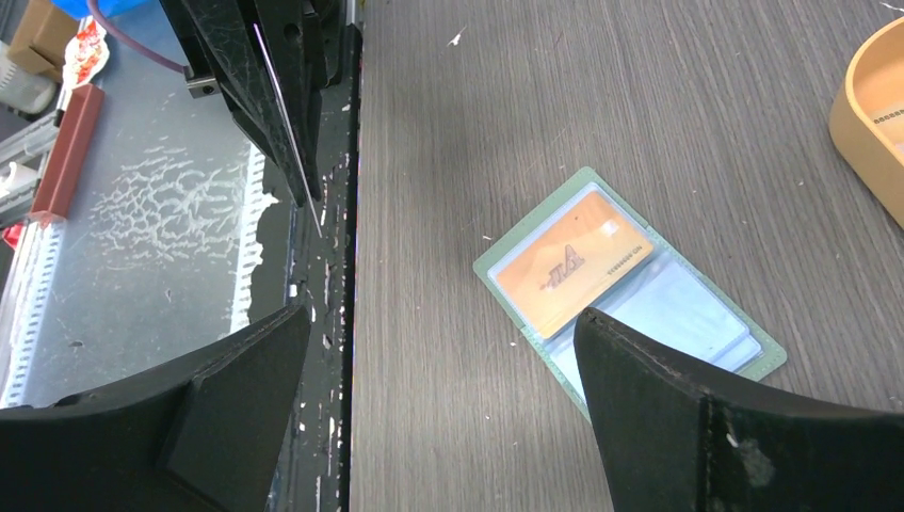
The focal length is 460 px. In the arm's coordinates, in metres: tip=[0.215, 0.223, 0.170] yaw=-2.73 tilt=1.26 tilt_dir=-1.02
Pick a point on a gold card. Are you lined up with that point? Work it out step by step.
Gold card: at (592, 245)
Spot straight below the gripper: (543, 372)
Offset right in the picture ≈ 0.040 m
Offset up in the picture ≈ 0.073 m
Picture right, in the arm's axes = (cos(yaw), sin(yaw)) = (cos(-2.73), sin(-2.73)) = (-0.916, -0.400)
Picture up, in the arm's axes = (-sin(yaw), cos(yaw)) = (0.400, -0.916)
Move = offset right · picture right + offset up · picture up = 0.040 · (-0.916, -0.400) + 0.073 · (0.400, -0.916) = (-0.007, -0.083) m
New position = tip + move = (0.215, 0.223) + (-0.007, -0.083) = (0.208, 0.140) m
Length of the move = √((-0.007)² + (-0.083)²) = 0.083 m
Lined up (within 0.02 m)? 0.083 ≥ 0.02, so no
